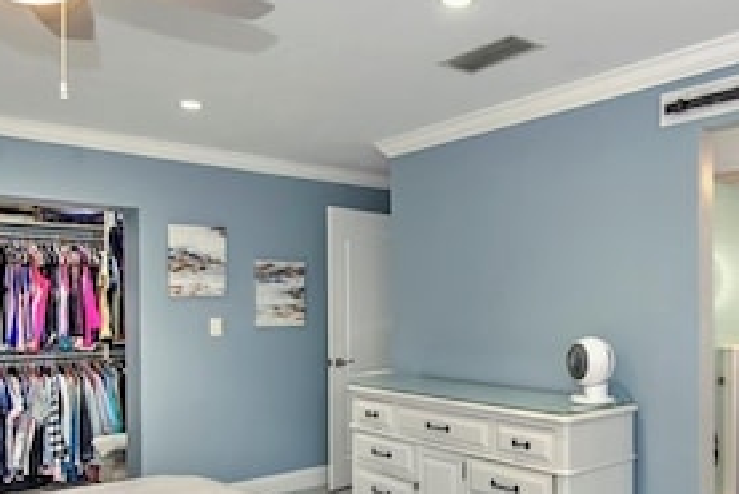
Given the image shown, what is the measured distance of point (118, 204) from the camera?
4627mm

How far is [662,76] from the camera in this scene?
284 cm

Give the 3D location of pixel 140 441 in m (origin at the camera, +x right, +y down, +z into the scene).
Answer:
(-1.41, 1.26, 4.54)

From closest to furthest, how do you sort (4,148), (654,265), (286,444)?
(654,265)
(4,148)
(286,444)

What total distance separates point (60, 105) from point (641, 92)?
2.99m

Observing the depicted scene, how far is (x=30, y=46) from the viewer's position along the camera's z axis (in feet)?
10.3

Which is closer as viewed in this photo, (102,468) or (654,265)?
(654,265)

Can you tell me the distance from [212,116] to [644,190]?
2415 millimetres

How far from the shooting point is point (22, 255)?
523 centimetres

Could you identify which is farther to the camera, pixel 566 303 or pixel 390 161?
pixel 390 161

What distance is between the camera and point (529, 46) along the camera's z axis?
276 cm

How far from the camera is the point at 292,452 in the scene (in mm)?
5114

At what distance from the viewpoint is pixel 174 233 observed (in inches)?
188

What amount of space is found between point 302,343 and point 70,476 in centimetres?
184

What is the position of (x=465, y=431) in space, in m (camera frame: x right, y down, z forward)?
(0.45, 0.85, 3.00)

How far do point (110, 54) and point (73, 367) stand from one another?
2873mm

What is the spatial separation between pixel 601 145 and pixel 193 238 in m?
2.86

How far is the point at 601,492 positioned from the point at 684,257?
107 centimetres

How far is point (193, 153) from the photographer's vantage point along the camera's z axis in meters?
4.84

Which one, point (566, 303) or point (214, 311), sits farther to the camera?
point (214, 311)

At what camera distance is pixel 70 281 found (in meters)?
5.21

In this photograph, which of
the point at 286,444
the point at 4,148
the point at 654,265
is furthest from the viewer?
the point at 286,444

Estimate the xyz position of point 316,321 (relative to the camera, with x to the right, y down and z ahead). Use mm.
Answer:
(-361, 600, 5329)
